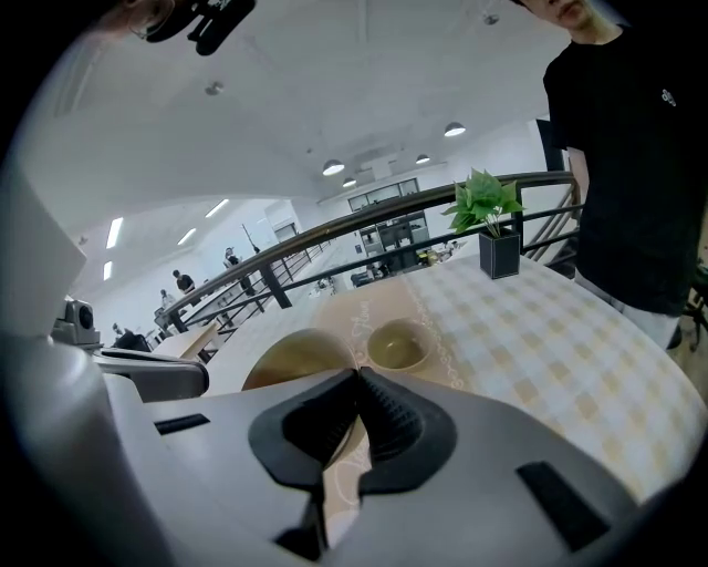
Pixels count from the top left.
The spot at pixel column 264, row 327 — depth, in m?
0.595 meters.
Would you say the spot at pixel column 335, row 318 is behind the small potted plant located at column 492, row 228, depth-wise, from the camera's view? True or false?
True.
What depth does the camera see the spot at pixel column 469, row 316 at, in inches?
12.4 inches.
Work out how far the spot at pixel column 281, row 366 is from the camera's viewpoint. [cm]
14.3 centimeters.
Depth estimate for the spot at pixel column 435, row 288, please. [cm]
45.2 centimeters.
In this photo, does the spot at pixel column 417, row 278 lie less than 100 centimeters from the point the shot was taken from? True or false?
True.
